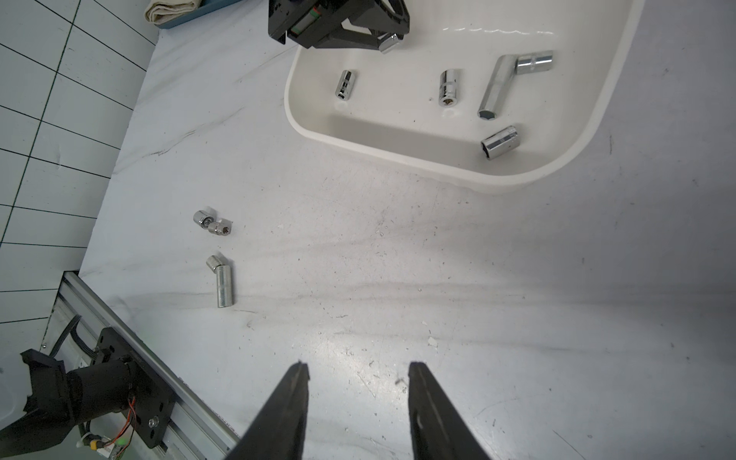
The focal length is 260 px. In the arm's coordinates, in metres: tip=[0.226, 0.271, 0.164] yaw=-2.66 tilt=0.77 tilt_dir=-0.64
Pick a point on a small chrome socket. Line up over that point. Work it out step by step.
Small chrome socket: pixel (448, 79)
Spot straight below the gripper: (426, 326)
Gap right in the image: about 0.034 m
Gap up in the image: about 0.210 m
Image right, in the arm's axes = (cos(yaw), sin(yaw)) = (cos(-2.66), sin(-2.66)) = (-0.886, -0.463)
Image up, in the arm's axes = (-sin(yaw), cos(yaw)) = (0.463, -0.886)
Move = gap right * image right + gap up * image up = 0.034 * (-0.886, -0.463) + 0.210 * (0.463, -0.886) = (0.067, -0.202) m
New position = tip + move = (0.226, 0.271) + (0.067, -0.202) = (0.293, 0.069) m
Distance to move = sqrt(0.067^2 + (-0.202)^2) = 0.213 m
Lined up to begin with (within 0.02 m)? 0.213 >= 0.02, so no
